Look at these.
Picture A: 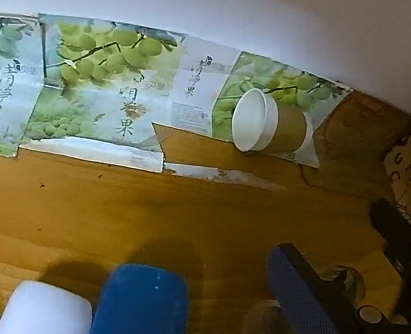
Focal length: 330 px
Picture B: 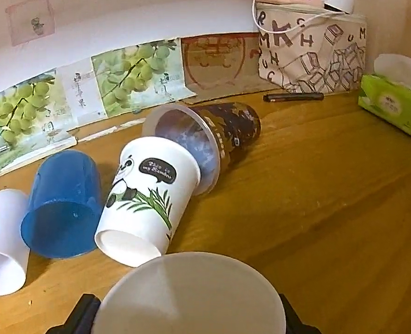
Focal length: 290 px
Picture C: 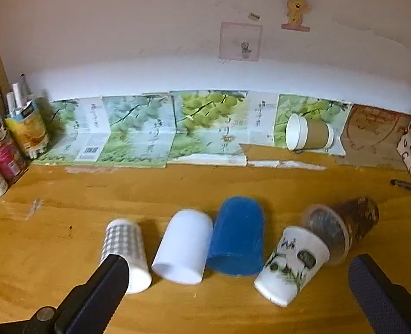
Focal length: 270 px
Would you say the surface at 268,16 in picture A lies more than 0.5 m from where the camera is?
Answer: no
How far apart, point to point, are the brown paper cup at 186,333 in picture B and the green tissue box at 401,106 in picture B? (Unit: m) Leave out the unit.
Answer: 0.459
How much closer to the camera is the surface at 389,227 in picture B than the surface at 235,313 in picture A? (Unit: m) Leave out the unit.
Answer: 0.054
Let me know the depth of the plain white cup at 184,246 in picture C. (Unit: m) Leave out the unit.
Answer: 0.317
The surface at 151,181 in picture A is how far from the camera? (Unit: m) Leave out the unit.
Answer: 0.330
